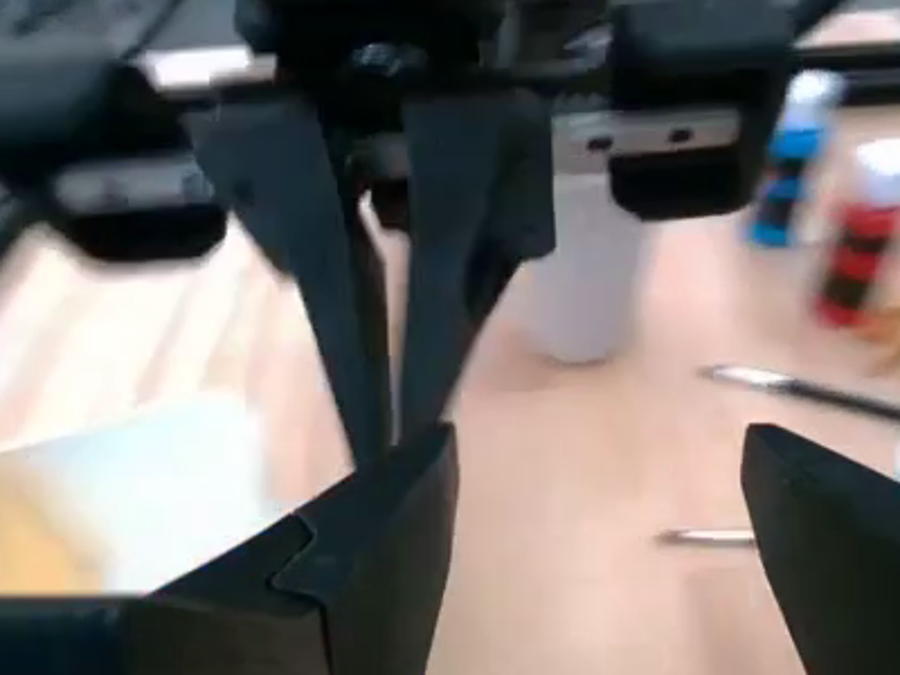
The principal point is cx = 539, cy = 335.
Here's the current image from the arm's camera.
Using the camera axes x right, y down, z forward, what are the x, y, z coordinates of the white cup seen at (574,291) in centimetres? [1.6, -2.0, 33.4]
